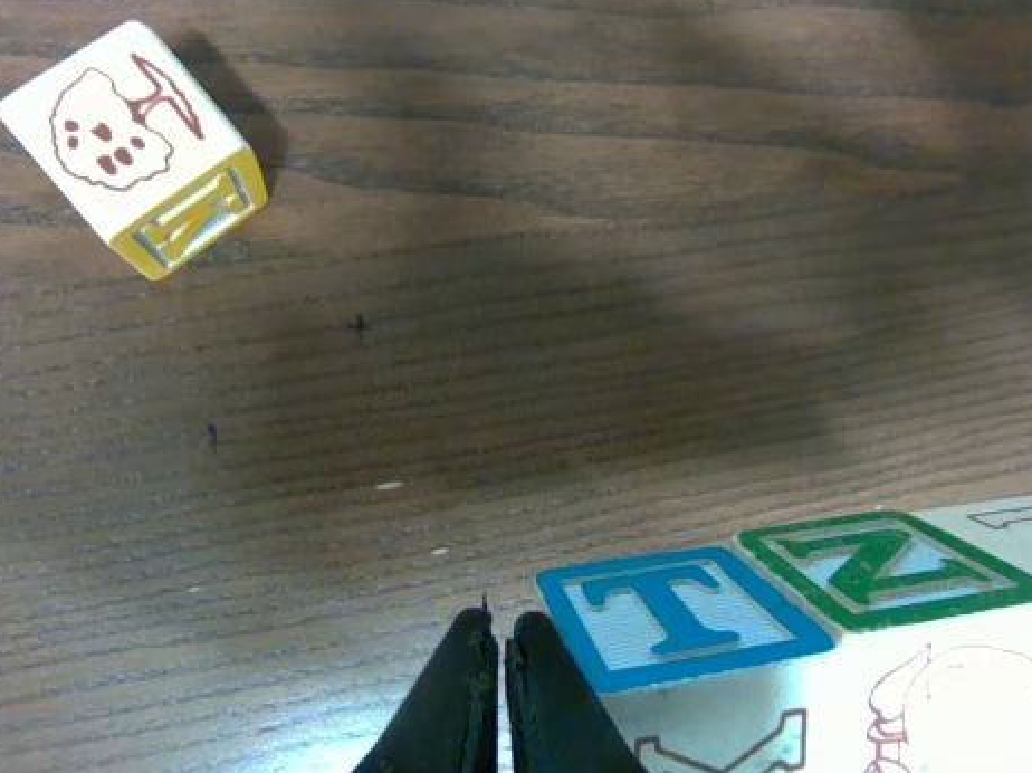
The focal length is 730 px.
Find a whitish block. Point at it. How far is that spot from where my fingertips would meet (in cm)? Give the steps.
Where the fingertips would meet: at (501, 648), depth: about 9.5 cm
Whitish block: at (117, 123), depth: about 12.5 cm
Forward = object depth - fingertip depth = 12.5 - 9.5 = 3.0 cm
Right of the fingertips: about -6.7 cm
Down from the fingertips: about -8.0 cm
Distance = sqrt(forward^2 + right^2 + down^2) = sqrt(3.0^2 + (-6.7)^2 + (-8.0)^2) = 10.9 cm
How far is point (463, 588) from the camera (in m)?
0.16
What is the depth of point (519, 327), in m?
0.16
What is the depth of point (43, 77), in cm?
12.4
